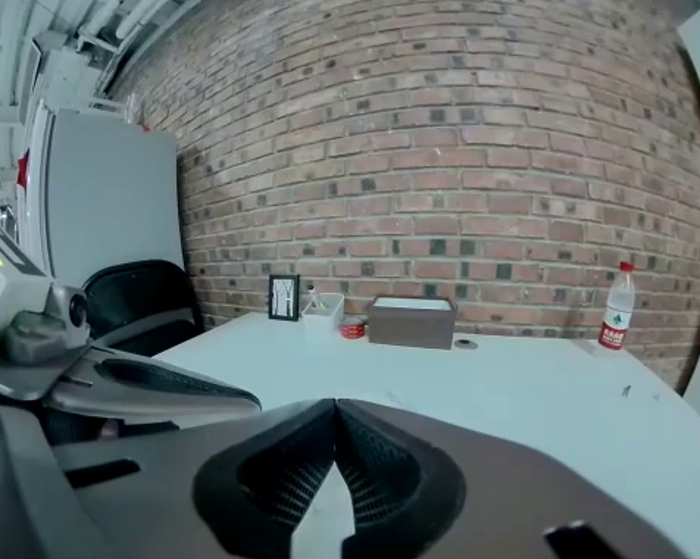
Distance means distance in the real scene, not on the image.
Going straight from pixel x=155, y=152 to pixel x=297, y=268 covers 73.4 cm.
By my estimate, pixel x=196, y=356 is 46.8 cm from the camera.
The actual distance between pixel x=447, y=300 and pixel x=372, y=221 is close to 29.3 cm.
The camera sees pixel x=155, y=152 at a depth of 61.5 cm.
